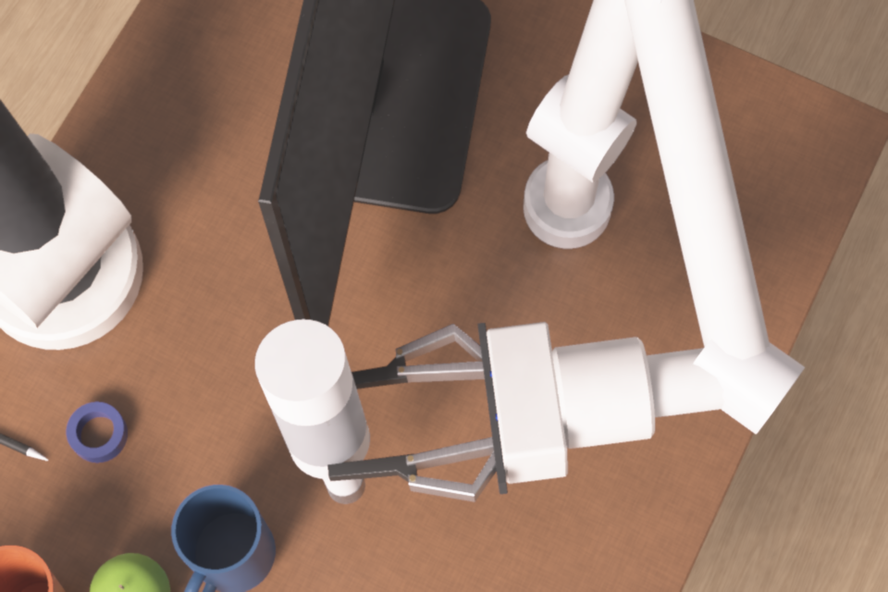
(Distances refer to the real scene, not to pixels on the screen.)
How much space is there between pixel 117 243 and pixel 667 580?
550mm

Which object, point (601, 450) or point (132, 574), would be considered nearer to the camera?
point (132, 574)

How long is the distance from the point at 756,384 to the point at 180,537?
46.5 centimetres

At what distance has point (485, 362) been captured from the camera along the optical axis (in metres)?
1.164

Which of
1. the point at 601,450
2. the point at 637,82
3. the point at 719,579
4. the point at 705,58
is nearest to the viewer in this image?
the point at 705,58

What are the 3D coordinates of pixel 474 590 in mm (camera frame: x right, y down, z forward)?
(26, 244, 1325)

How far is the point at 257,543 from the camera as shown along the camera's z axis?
4.039ft

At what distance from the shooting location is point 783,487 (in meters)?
2.138

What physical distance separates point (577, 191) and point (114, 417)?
43.5 cm

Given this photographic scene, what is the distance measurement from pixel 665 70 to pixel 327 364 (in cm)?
30.1

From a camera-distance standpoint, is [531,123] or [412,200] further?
[412,200]

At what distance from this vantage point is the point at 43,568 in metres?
1.227

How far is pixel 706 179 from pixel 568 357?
158 millimetres

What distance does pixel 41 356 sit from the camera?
139.1 cm

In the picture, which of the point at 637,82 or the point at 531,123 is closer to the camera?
the point at 531,123

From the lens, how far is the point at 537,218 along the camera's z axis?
139.3 centimetres

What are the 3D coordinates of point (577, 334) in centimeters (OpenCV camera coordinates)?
(11.7, 3.3, 139.5)

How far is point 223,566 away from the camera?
4.357ft

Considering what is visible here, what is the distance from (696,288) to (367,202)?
39.5 cm

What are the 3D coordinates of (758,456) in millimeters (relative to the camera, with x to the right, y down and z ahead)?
(424, 216, 2152)

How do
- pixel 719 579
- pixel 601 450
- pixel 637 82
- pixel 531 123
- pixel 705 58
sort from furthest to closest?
pixel 719 579 > pixel 637 82 > pixel 601 450 > pixel 531 123 > pixel 705 58

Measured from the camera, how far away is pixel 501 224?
4.685ft

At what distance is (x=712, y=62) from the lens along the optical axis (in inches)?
58.18
